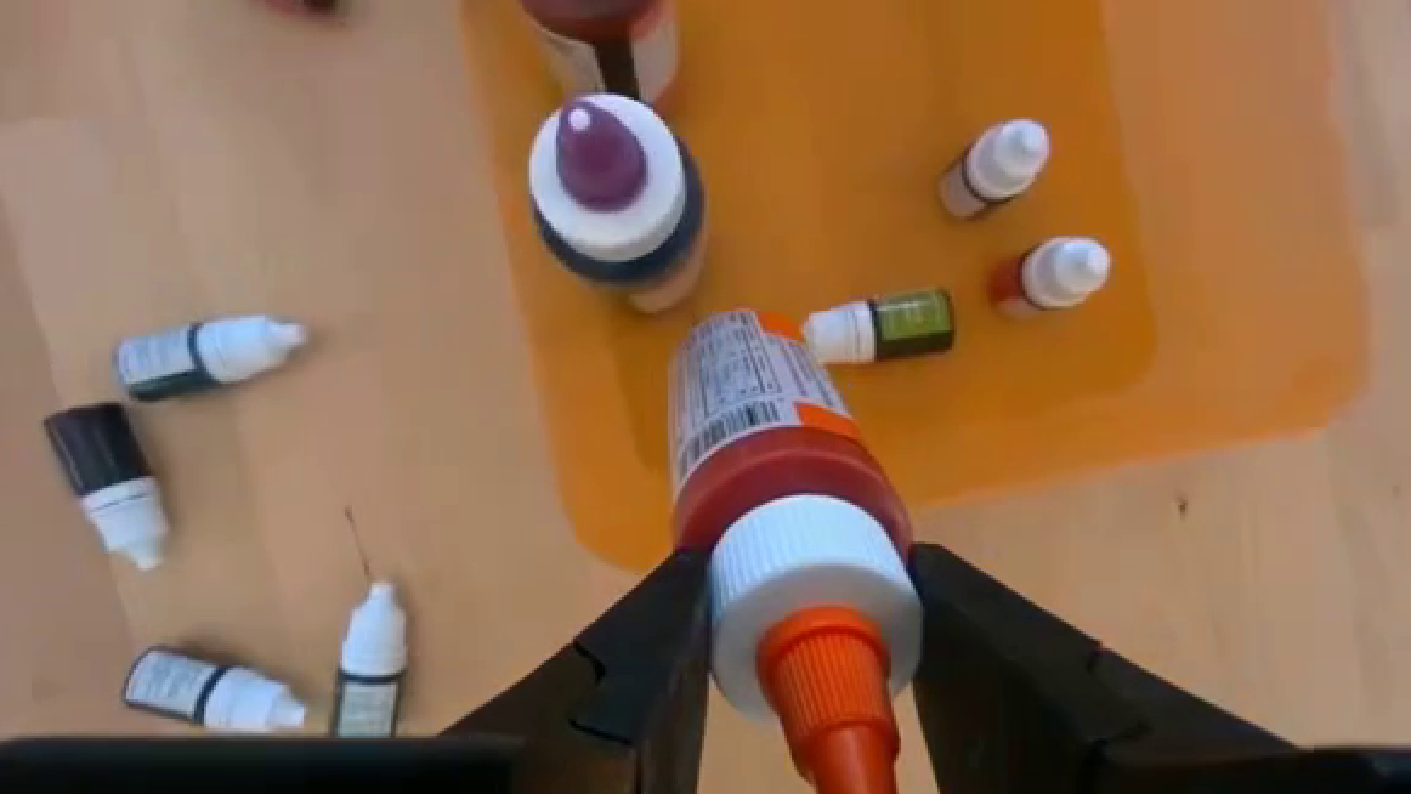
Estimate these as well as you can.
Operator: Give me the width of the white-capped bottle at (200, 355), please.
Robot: The white-capped bottle at (200, 355) has a width of 2cm.
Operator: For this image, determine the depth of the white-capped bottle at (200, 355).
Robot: The range from the camera to the white-capped bottle at (200, 355) is 21cm.
